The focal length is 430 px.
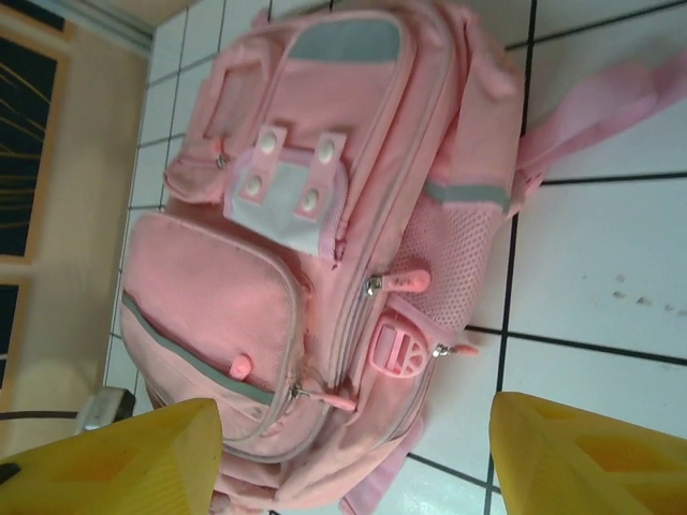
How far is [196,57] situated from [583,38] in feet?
1.64

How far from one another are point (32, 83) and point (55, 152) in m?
0.10

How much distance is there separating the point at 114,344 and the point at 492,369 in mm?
589

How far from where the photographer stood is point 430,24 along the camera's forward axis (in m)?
0.26

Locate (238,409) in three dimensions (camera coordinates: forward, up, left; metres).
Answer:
(0.298, -0.104, 0.073)

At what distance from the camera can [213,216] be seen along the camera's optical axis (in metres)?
0.35

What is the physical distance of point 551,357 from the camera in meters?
0.26

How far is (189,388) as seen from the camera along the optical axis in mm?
327

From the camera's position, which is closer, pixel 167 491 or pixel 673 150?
pixel 167 491

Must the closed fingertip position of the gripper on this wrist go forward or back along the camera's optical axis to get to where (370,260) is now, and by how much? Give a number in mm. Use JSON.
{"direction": "forward", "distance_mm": 159}

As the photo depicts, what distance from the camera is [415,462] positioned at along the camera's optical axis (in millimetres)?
308

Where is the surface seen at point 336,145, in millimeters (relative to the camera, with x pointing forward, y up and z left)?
(270, 74, 4)

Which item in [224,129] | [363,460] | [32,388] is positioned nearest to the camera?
[363,460]

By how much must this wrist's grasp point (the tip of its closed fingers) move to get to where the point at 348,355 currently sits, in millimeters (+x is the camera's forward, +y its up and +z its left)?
(177, -25, -1)

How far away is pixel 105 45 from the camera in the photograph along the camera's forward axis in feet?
2.28

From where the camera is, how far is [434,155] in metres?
0.25

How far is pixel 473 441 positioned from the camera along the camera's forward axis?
0.28 m

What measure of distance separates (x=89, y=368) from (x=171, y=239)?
1.659ft

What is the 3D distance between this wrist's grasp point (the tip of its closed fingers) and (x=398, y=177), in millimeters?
177

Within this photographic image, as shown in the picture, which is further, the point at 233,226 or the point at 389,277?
the point at 233,226

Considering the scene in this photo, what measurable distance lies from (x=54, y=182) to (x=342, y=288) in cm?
61.5

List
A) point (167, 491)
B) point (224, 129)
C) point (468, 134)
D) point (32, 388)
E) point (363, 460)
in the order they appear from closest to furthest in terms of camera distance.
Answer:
point (167, 491), point (468, 134), point (363, 460), point (224, 129), point (32, 388)

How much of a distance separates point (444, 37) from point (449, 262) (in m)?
0.13

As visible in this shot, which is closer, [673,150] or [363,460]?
[673,150]

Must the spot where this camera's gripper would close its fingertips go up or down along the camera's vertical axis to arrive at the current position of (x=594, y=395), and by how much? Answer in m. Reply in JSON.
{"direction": "down", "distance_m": 0.043}

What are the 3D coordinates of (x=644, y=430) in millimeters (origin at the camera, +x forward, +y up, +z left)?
(70, -28, -50)

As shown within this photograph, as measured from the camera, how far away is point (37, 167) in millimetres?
639
